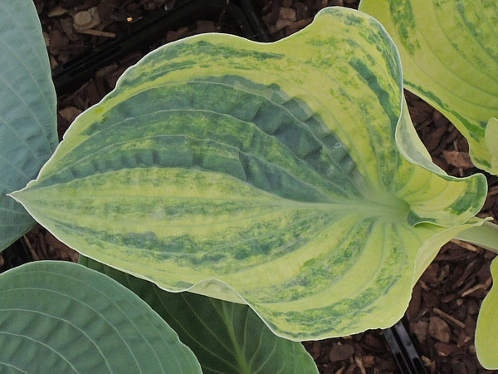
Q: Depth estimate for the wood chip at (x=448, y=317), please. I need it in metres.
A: 0.453
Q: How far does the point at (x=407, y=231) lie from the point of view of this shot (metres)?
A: 0.313
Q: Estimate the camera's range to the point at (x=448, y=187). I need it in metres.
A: 0.302
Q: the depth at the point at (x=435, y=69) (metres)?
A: 0.338
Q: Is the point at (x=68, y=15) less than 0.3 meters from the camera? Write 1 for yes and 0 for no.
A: 0
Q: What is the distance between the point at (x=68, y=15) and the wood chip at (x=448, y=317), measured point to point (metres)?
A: 0.247
